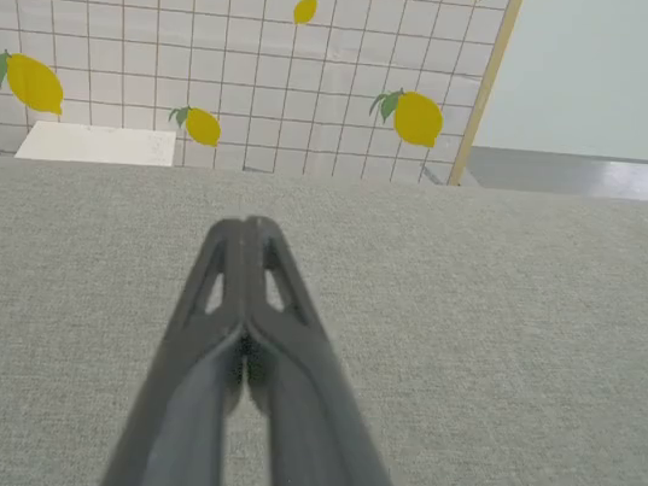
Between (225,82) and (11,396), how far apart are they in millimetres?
722

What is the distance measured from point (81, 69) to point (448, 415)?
2.536 feet

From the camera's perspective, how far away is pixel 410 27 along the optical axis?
2.881ft

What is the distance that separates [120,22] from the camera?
799mm

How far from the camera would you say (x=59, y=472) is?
21.2 centimetres

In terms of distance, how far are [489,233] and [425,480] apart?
0.204 m

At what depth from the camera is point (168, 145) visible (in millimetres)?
886

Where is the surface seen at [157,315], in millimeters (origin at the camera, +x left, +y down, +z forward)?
(81, 35, 284)

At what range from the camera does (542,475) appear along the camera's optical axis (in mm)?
257

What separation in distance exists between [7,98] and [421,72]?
25.17 inches

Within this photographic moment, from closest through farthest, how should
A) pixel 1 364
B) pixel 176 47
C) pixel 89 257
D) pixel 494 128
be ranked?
pixel 1 364 → pixel 89 257 → pixel 176 47 → pixel 494 128

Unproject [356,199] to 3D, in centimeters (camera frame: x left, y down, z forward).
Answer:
(-2.1, -3.1, 41.7)

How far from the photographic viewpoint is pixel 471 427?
10.56 inches

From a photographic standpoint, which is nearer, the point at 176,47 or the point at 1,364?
the point at 1,364

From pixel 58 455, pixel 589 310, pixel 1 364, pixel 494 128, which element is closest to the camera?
pixel 58 455

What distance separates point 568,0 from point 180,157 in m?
0.725

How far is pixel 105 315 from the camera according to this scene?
27.7 centimetres

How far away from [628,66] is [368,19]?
23.01 inches

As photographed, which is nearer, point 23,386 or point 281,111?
point 23,386

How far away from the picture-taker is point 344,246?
362 millimetres

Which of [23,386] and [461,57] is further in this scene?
[461,57]

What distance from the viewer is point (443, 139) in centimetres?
100.1

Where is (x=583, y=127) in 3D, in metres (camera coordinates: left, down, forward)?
(-0.500, -0.230, 1.237)
